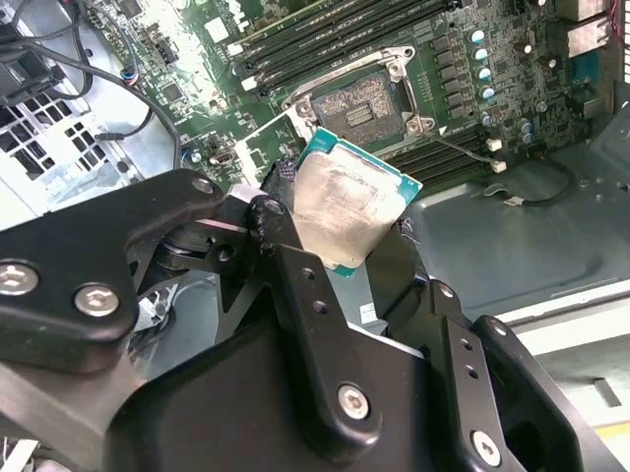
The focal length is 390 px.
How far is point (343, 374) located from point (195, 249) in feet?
0.18

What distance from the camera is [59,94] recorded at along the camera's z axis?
0.29 meters

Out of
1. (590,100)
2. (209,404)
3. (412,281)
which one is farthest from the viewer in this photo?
(590,100)

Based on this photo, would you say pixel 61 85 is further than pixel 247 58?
Yes

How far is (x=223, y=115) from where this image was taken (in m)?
0.30

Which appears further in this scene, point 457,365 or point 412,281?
point 412,281

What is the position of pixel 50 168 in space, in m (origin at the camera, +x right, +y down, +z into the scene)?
(-0.182, -0.046, 0.269)

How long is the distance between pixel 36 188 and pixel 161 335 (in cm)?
15.5

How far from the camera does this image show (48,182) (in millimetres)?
263

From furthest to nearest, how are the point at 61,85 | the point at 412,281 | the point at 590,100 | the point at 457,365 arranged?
the point at 61,85 → the point at 590,100 → the point at 412,281 → the point at 457,365

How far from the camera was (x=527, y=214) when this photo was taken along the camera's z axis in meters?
0.28

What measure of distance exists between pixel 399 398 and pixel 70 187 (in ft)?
0.93

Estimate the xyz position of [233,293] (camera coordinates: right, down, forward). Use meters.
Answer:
(-0.022, 0.016, 0.107)

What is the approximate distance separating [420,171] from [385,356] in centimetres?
26.0

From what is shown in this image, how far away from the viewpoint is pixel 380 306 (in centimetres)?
13.6

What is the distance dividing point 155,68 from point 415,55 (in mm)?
187

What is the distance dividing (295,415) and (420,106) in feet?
0.90

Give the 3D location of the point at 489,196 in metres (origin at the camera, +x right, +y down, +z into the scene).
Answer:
(0.142, -0.031, 0.313)

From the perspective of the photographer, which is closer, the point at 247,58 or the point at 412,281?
the point at 412,281

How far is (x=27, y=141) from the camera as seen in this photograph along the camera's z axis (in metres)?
0.26

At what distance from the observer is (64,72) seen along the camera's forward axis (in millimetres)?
295

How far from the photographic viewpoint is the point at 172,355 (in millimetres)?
318

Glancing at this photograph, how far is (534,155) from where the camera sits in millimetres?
314
